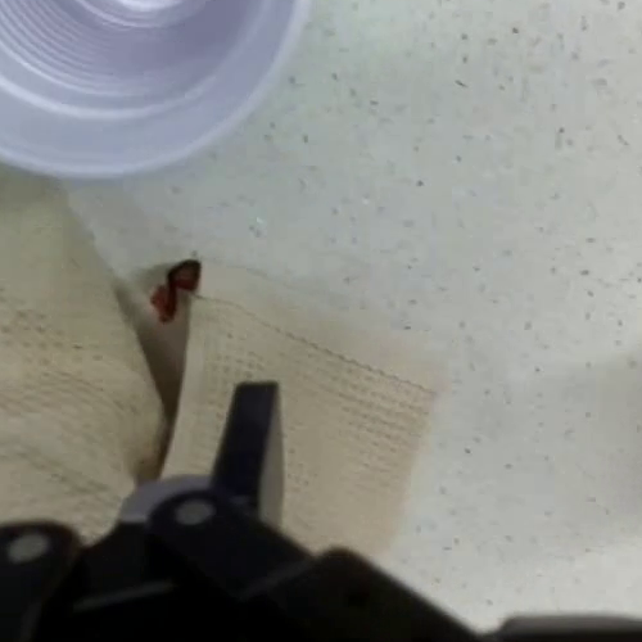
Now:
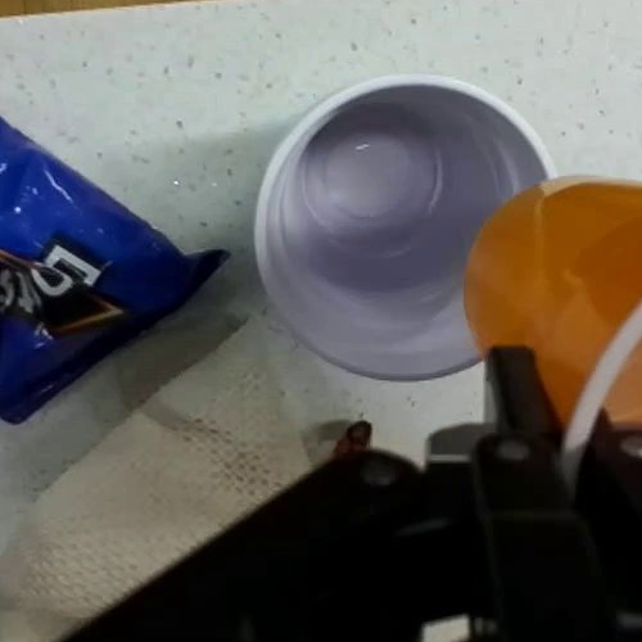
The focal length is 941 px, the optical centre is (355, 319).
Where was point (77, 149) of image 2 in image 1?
out of view
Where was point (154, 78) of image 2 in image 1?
out of view
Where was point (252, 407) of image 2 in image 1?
[42, 258]
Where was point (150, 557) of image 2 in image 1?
out of view
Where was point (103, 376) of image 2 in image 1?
out of view
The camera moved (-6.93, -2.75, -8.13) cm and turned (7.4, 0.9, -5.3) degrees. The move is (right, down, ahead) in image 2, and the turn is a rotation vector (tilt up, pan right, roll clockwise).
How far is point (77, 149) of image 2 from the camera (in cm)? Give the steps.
Same point in image 1: out of view, so can't triangulate
Depth by eye ≈ 38.1 cm
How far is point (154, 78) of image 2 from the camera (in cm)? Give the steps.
Same point in image 1: out of view, so can't triangulate
Depth by eye ≈ 37.5 cm
